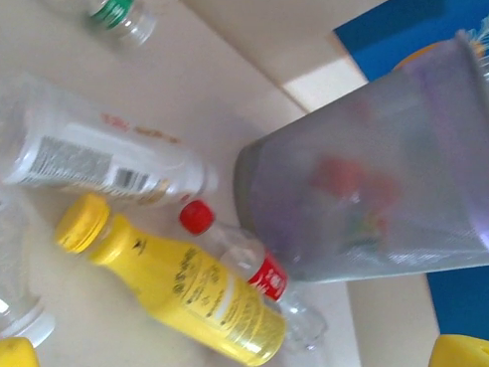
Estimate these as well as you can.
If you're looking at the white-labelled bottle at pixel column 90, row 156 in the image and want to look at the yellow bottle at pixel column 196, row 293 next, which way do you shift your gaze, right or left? right
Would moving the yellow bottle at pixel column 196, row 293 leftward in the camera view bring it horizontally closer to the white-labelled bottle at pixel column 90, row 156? yes
